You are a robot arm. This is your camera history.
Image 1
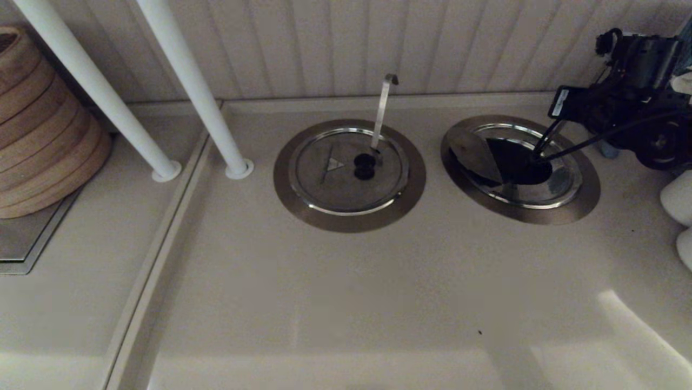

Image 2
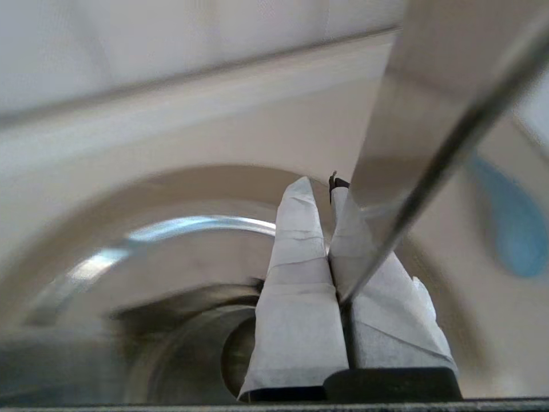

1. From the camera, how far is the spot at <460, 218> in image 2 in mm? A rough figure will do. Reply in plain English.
That's 255 millimetres.
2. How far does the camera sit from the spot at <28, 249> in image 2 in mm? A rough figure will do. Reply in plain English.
236 millimetres from the camera.
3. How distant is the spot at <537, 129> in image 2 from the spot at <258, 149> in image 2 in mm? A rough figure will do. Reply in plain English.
I'd say 217 millimetres.
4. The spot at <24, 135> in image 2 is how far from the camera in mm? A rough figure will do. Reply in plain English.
Its depth is about 247 millimetres.
